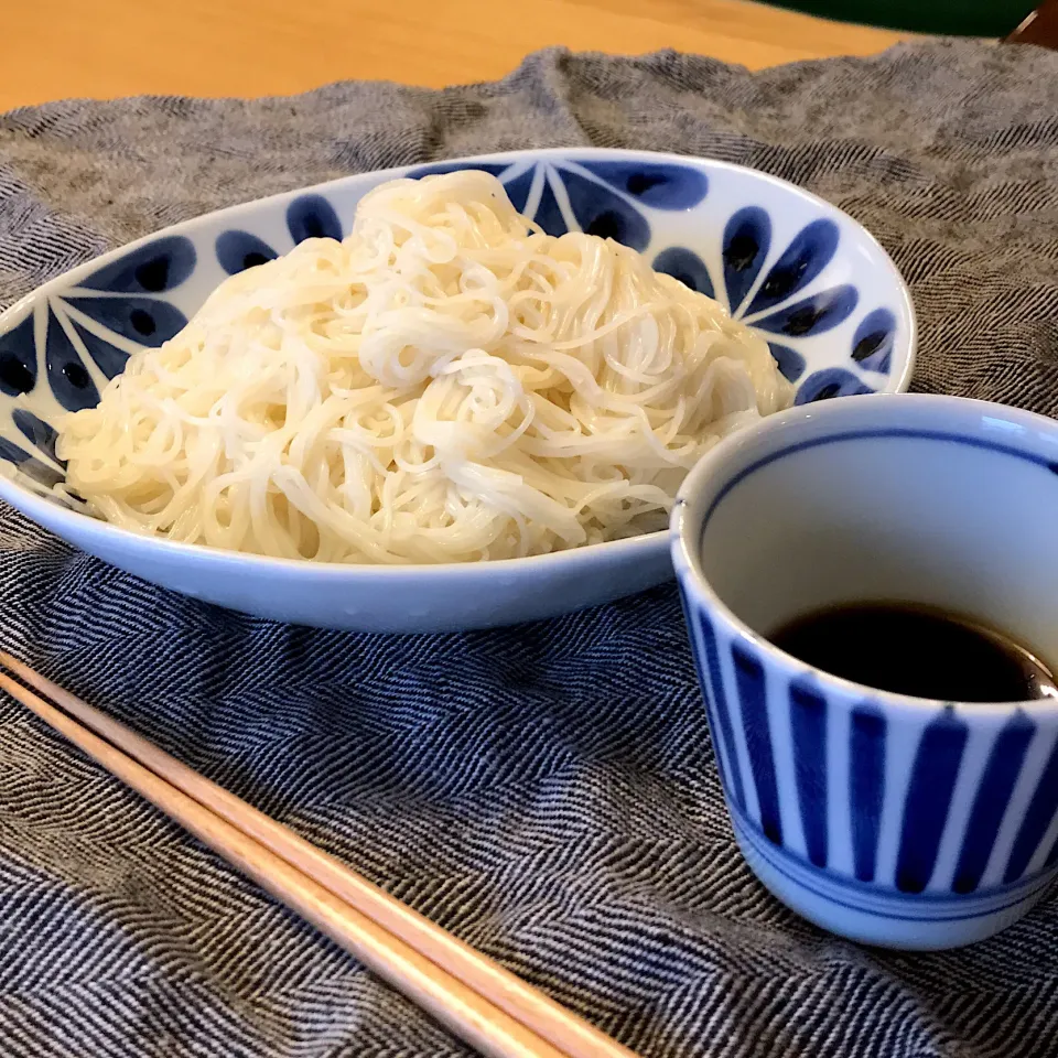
point (x=655, y=881)-the white noodle near (x=422, y=391) closer to camera - point (x=655, y=881)
point (x=540, y=814)-point (x=41, y=211) closer to camera - point (x=540, y=814)
point (x=952, y=668) distance from lens - 0.310 m
point (x=540, y=814) → the white noodle near (x=422, y=391) length - 0.100 m
3D distance between point (x=655, y=881) and point (x=41, y=211) - 0.304 m
